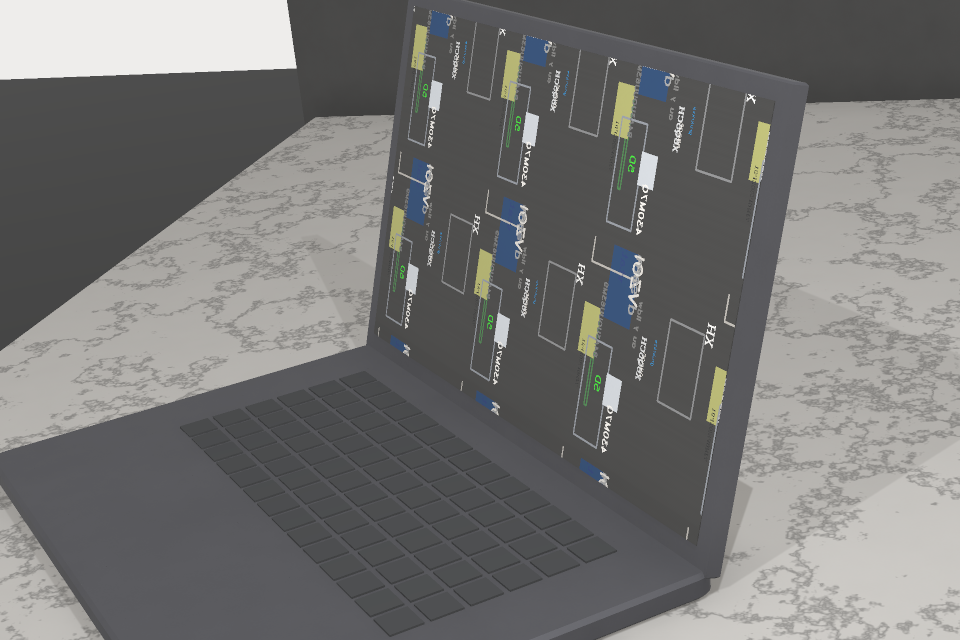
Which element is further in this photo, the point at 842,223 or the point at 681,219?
the point at 842,223

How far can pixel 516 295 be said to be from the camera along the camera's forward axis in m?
0.85

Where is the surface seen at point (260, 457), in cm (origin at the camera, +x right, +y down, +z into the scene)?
(-11.3, 7.0, 86.4)

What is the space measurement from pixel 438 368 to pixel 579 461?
14.6cm

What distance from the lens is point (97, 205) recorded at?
4.09 meters

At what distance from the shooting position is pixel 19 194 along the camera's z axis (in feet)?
13.97

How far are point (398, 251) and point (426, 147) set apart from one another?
0.216 ft

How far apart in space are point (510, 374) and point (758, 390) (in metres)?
0.15

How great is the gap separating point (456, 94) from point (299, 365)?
190 millimetres

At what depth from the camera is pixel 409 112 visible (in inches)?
37.33

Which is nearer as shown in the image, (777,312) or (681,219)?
(681,219)

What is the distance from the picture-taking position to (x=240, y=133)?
4.61 meters

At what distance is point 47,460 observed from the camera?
89.0 centimetres

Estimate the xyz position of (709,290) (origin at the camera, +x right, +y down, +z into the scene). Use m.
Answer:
(0.097, -0.012, 0.709)

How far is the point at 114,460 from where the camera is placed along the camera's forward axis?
88.1 centimetres

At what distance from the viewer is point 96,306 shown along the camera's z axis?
3.760 feet

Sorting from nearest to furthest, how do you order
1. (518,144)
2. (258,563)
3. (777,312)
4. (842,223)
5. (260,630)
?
(260,630), (258,563), (518,144), (777,312), (842,223)

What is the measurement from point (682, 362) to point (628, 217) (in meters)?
0.08

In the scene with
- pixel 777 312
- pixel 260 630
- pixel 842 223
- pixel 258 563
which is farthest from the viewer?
pixel 842 223

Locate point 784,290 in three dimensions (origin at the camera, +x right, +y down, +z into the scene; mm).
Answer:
(188, -18, 1041)

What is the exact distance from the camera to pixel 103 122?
4.89 metres

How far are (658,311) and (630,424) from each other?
55 mm

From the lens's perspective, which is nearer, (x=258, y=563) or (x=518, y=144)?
(x=258, y=563)
